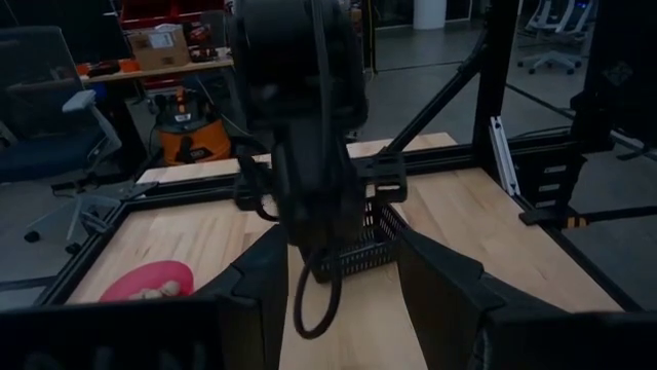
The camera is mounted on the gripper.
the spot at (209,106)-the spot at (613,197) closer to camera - The spot at (613,197).
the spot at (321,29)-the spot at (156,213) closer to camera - The spot at (321,29).
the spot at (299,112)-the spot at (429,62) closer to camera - The spot at (299,112).
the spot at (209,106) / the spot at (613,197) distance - 2.7 meters.
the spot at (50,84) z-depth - 1.9 meters.
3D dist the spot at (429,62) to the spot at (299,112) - 4.9 meters.
